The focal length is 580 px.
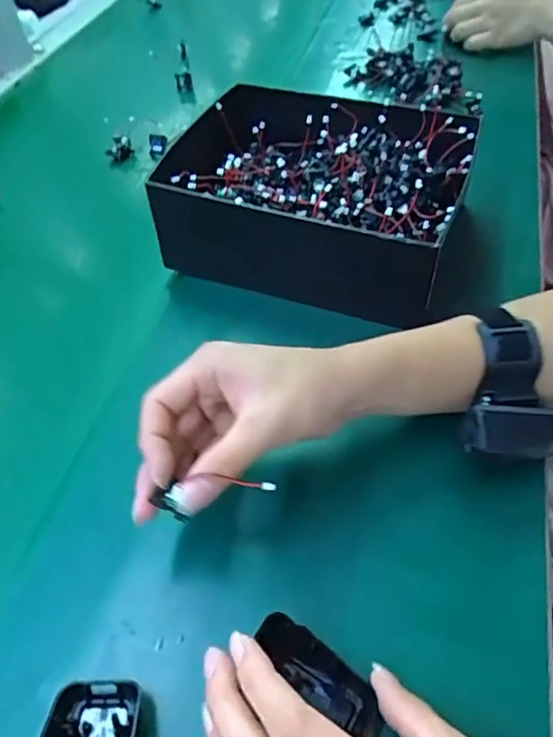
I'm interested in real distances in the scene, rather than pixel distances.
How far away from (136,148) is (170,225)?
0.260 m

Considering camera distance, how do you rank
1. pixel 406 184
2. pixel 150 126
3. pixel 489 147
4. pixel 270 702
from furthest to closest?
pixel 489 147
pixel 150 126
pixel 406 184
pixel 270 702

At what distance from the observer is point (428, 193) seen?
1.517ft

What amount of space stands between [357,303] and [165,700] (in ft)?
0.979

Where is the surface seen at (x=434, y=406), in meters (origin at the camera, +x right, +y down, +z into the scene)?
(0.099, 0.024, 0.361)

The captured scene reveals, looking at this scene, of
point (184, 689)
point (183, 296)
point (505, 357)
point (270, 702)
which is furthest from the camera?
point (183, 296)

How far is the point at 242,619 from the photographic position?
32.4 centimetres

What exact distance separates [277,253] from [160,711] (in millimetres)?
309

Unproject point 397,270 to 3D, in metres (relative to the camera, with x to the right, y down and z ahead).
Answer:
(0.087, -0.071, 0.416)

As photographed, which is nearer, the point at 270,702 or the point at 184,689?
the point at 270,702

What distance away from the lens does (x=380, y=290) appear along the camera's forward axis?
1.438 ft

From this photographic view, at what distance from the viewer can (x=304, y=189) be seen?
1.552ft

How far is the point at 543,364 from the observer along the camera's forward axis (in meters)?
0.355

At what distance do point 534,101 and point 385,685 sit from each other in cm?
82.8

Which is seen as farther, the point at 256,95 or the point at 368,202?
the point at 256,95

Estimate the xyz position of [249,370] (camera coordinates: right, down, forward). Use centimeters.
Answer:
(-1.5, 0.1, 31.8)

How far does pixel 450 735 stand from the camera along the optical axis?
251 millimetres

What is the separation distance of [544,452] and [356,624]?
0.506 ft

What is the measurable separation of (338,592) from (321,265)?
23.2 centimetres

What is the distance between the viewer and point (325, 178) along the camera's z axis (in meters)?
0.459

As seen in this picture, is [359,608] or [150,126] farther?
[150,126]

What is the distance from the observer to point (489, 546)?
0.348 metres

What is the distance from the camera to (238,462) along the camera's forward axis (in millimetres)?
300
